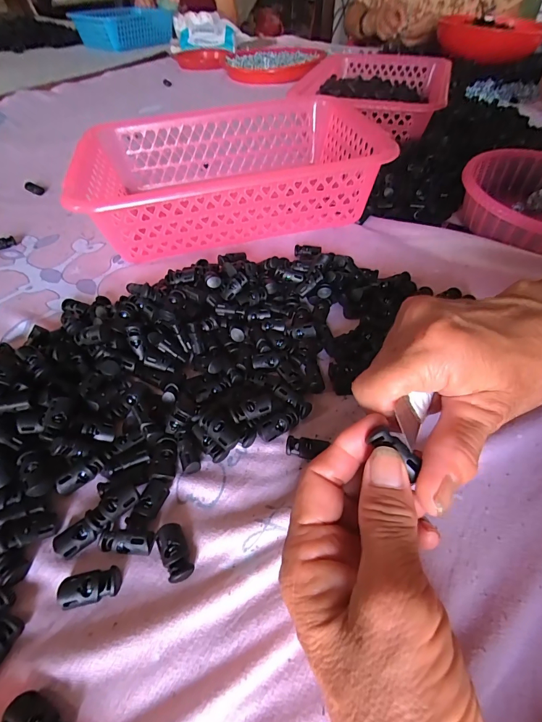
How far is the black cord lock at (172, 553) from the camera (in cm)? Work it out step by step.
Edge pixels: (165, 524), (183, 580)
Actual size ≈ 3.2 cm
Apparent size = √((183 − 165)² + (580 − 524)²) = 59 px
Focal length ≈ 360 px
Depth = focal length × actual size / apparent size = 360 × 3.2 / 59 = 19.5 cm
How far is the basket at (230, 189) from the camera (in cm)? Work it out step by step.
Edge pixels: (61, 201), (398, 152)
Actual size ≈ 38.3 cm
Apparent size = √((398 − 61)² + (201 − 152)²) = 341 px
Depth = focal length × actual size / apparent size = 360 × 38.3 / 341 = 40.4 cm
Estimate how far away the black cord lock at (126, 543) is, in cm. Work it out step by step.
Edge pixels: (99, 540), (153, 544)
Actual size ≈ 2.9 cm
Apparent size = √((153 − 99)² + (544 − 540)²) = 54 px
Depth = focal length × actual size / apparent size = 360 × 2.9 / 54 = 19.3 cm
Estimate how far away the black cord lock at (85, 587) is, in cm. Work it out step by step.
Edge pixels: (56, 596), (122, 580)
Actual size ≈ 3.4 cm
Apparent size = √((122 − 56)² + (596 − 580)²) = 68 px
Depth = focal length × actual size / apparent size = 360 × 3.4 / 68 = 18.0 cm
